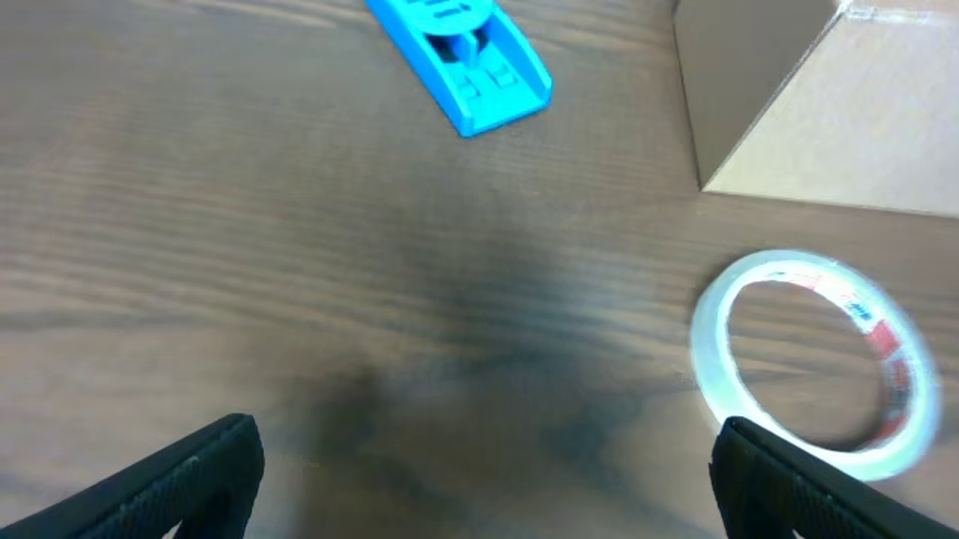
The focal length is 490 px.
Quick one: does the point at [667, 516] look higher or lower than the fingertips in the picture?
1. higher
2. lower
2.
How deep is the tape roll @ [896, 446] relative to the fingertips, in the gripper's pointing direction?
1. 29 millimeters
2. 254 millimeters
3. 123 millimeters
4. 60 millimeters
4.
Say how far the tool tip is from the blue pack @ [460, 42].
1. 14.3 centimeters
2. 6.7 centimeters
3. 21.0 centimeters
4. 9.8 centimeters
3.
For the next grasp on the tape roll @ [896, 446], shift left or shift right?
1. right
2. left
1.
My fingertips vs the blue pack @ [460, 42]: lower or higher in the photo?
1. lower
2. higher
1.
